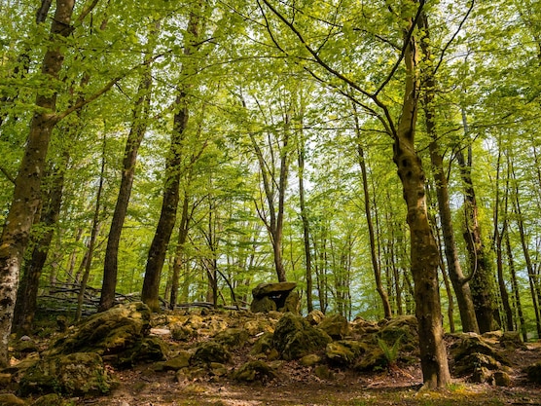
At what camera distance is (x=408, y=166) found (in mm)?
4888

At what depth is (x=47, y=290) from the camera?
47.8 feet

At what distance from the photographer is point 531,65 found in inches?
210

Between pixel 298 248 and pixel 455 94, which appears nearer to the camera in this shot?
pixel 455 94

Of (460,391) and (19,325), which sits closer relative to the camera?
(460,391)

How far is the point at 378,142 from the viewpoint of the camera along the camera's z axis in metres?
6.97

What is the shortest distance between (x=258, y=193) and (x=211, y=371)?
13.9m

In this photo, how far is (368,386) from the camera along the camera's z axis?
4788 millimetres

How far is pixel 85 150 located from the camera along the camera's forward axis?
10427 mm

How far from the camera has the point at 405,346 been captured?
6.24 metres

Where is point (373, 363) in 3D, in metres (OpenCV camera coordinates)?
(1.64, 2.56, 5.30)

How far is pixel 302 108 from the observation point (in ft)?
43.2

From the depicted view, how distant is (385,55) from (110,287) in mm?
9318

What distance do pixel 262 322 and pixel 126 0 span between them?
23.0ft

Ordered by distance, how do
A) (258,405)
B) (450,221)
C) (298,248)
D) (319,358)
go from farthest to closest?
(298,248), (450,221), (319,358), (258,405)

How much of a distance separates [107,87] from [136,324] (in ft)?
15.1

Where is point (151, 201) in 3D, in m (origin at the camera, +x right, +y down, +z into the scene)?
(-5.03, -0.08, 14.40)

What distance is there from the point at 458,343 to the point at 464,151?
821 centimetres

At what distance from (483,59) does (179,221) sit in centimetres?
1545

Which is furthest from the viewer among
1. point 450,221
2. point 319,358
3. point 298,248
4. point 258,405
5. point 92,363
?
point 298,248

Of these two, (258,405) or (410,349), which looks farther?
(410,349)

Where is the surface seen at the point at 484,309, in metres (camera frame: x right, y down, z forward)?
(6.22, 3.09, 9.55)

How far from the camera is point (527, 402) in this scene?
3641 millimetres
